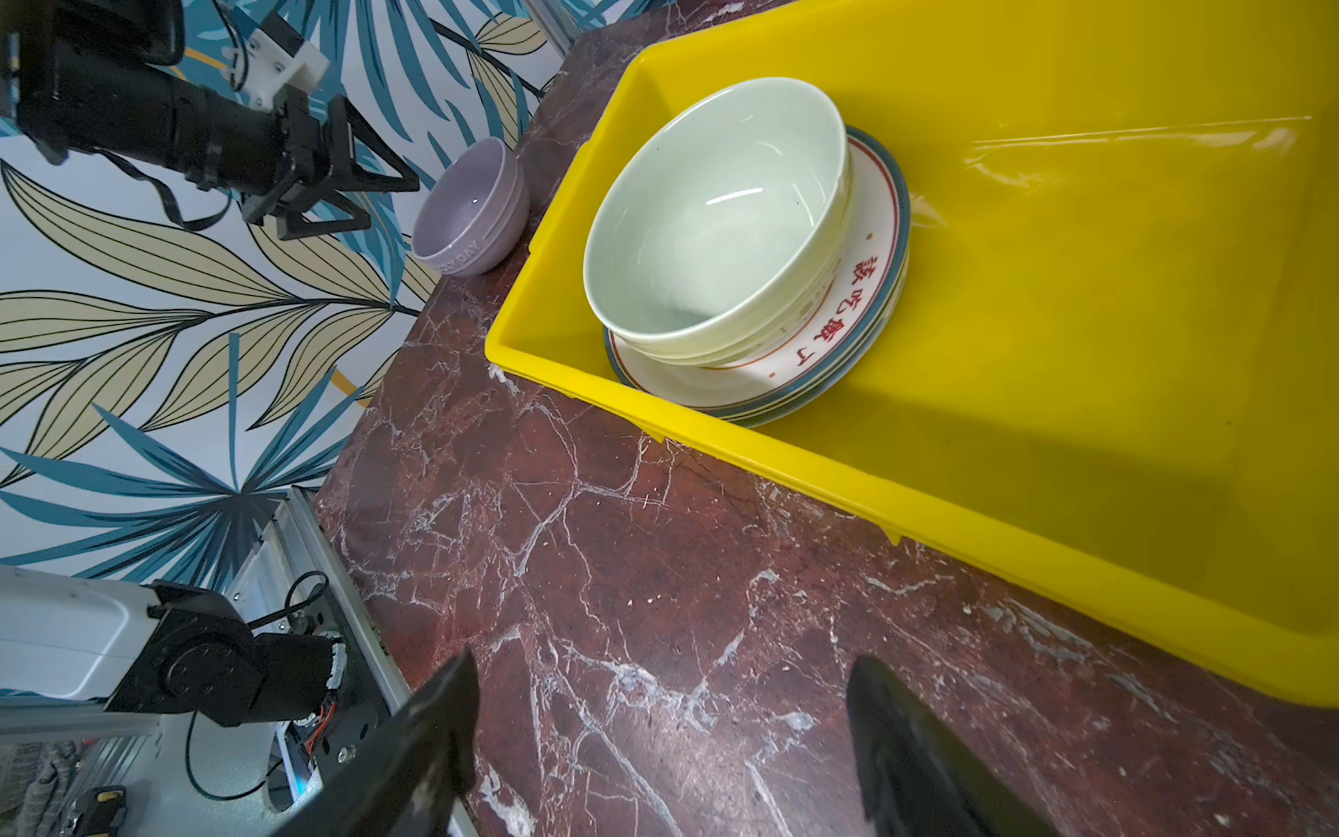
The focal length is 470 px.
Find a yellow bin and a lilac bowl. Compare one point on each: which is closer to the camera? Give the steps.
Yellow bin: pixel (1081, 420), depth: about 20.6 cm
Lilac bowl: pixel (481, 236), depth: about 49.2 cm
Comparison: 20.6 < 49.2
Answer: yellow bin
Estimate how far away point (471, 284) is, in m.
0.580
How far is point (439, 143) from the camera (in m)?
0.657
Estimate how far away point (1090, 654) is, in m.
0.183
